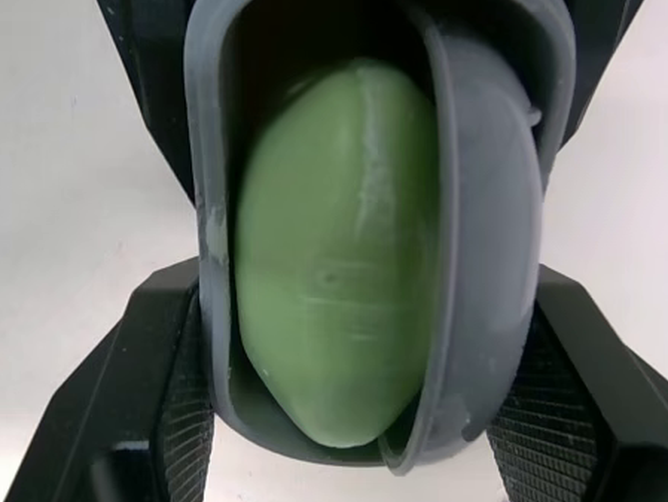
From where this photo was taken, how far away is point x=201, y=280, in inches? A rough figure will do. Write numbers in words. Three inches.
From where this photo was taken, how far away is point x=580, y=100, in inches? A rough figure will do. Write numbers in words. Three inches.
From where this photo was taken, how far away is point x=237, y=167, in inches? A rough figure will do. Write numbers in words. Three inches.
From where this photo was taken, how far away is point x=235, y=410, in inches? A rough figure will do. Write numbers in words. Three inches.
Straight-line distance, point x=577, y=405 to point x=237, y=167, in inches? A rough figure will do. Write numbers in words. Two inches.
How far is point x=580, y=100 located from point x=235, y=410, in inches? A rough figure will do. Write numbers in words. Two inches.
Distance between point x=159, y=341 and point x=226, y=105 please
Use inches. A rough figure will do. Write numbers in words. One inch.
